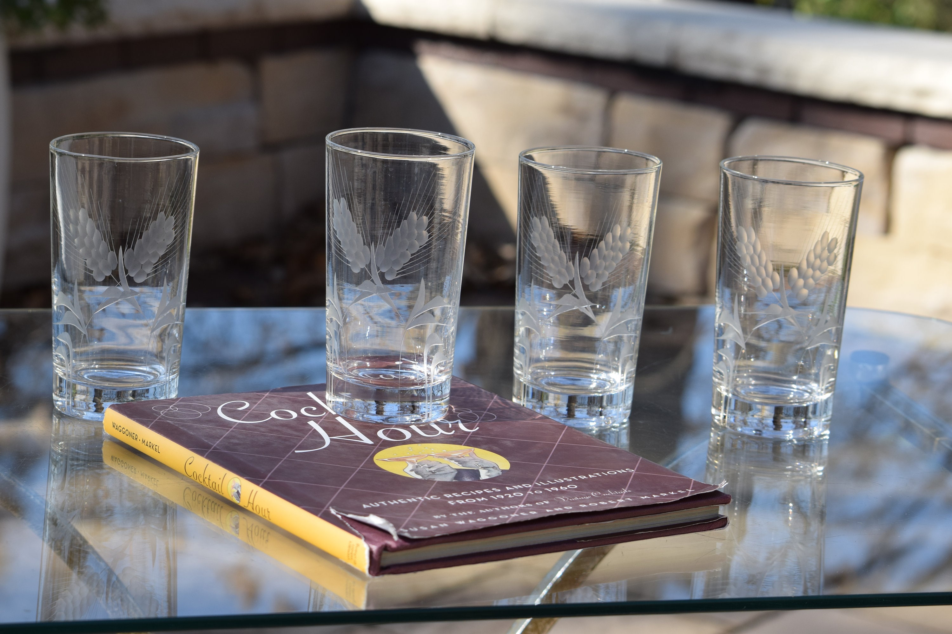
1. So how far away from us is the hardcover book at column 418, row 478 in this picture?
Estimated at 715 millimetres.
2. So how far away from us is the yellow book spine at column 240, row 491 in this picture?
Estimated at 706 millimetres.
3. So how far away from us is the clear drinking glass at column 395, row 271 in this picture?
Estimated at 752 millimetres.
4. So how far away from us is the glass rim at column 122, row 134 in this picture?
Estimated at 806 millimetres.
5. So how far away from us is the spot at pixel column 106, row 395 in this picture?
Estimated at 800 millimetres.
